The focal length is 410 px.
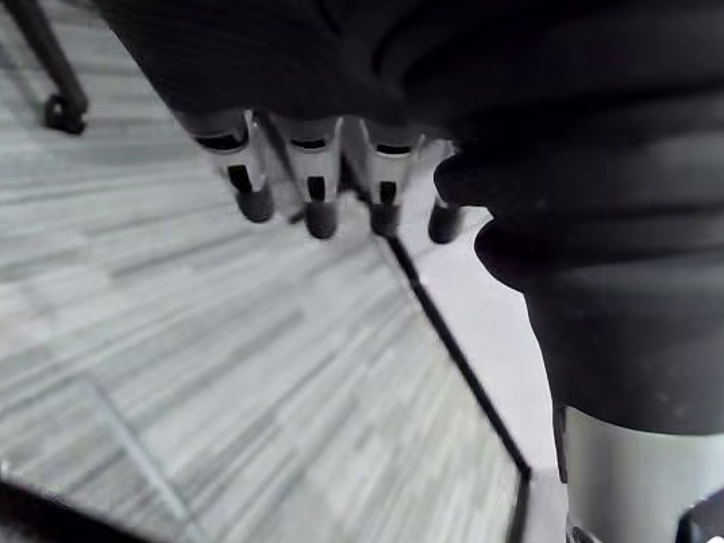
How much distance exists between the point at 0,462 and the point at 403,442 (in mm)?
782

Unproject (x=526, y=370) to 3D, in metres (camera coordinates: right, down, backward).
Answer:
(0.529, 0.322, -1.300)

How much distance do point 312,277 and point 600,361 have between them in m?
0.957

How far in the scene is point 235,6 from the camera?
5.9 cm

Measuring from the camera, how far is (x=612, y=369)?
0.208 feet

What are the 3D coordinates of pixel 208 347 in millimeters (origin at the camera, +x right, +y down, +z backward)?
(-268, 134, -702)

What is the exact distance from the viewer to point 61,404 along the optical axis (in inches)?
19.87

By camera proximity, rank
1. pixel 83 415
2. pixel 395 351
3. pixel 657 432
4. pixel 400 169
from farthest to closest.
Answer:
pixel 395 351 → pixel 83 415 → pixel 400 169 → pixel 657 432

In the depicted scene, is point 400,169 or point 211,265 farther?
point 211,265

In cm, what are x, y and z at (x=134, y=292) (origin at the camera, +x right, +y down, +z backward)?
(-36.2, 3.4, -64.5)

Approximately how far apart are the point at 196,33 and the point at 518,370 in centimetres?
140.4

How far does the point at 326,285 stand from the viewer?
40.66 inches

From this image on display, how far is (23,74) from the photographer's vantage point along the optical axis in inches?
26.37

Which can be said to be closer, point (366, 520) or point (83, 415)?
point (83, 415)

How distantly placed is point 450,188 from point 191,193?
2.803 feet

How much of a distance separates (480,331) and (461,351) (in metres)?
0.109

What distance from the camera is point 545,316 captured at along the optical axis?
0.067m

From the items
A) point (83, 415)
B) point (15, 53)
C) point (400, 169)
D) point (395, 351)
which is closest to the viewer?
point (400, 169)

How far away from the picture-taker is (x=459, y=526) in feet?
3.328

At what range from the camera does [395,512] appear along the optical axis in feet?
2.830

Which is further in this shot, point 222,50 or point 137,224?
point 137,224

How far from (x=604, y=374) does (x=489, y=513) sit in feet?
4.379

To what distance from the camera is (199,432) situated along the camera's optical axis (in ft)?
2.031
